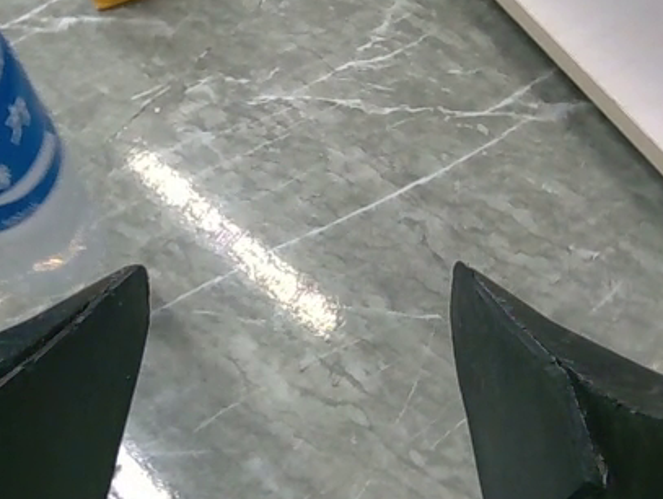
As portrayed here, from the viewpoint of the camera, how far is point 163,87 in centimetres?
46.3

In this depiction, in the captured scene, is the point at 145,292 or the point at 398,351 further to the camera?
the point at 398,351

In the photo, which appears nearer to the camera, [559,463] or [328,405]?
[559,463]

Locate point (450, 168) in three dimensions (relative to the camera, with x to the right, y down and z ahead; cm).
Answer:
(7.9, -5.4, 42.5)

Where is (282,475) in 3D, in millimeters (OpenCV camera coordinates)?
(-27, 126, 367)

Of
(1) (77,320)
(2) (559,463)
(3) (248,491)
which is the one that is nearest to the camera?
(2) (559,463)

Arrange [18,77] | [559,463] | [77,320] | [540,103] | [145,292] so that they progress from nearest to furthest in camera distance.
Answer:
[559,463] → [77,320] → [145,292] → [18,77] → [540,103]

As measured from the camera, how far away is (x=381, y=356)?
15.20 inches

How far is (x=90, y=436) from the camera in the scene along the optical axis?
11.4cm

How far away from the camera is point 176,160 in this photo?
17.37 inches

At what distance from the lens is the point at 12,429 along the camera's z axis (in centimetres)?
8.6

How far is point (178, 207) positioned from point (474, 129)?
0.681 ft

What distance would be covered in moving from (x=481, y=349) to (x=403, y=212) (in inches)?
11.81

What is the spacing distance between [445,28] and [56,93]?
0.968ft

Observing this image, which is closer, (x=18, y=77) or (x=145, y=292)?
(x=145, y=292)

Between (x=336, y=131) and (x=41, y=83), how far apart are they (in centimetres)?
23.0

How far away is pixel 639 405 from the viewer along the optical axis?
0.071 metres

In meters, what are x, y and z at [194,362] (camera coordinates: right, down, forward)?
(-0.083, 0.068, 0.393)

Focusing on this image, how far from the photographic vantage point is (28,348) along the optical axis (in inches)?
3.73

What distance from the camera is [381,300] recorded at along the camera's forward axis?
1.304ft

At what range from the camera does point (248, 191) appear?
1.408ft

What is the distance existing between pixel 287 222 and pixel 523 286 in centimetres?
15.3

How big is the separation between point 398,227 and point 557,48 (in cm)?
14.6
